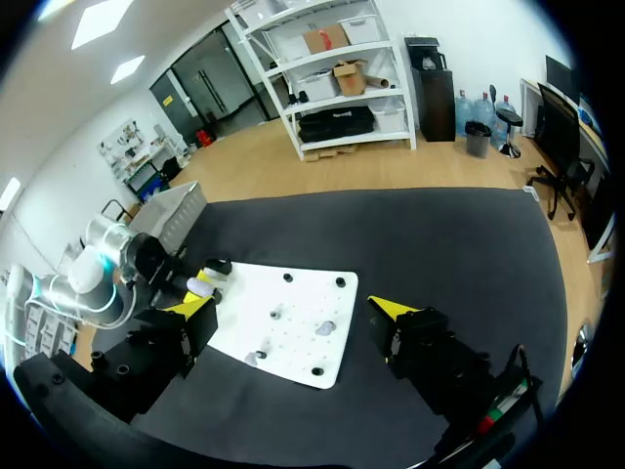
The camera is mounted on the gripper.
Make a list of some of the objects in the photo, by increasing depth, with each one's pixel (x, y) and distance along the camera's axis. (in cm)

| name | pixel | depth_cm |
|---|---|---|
| white pegboard | [293, 324] | 25.6 |
| white plastic bin | [168, 216] | 67.2 |
| cardboard box | [352, 79] | 122.0 |
| white metal shelf | [371, 92] | 128.2 |
| white plastic bin | [321, 85] | 135.7 |
| white plastic bin | [390, 114] | 143.8 |
| white metal shelf | [375, 136] | 163.0 |
| black fabric bag | [326, 124] | 175.4 |

